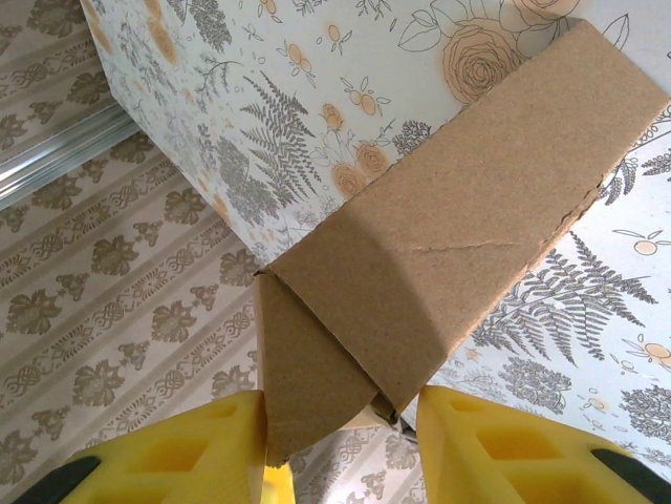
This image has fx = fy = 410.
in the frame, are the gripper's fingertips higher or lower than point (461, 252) lower
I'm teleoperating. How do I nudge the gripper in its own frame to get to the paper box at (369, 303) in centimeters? 1 cm right; 2 cm up; 1 cm forward
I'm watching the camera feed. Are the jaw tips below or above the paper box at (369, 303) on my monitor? below
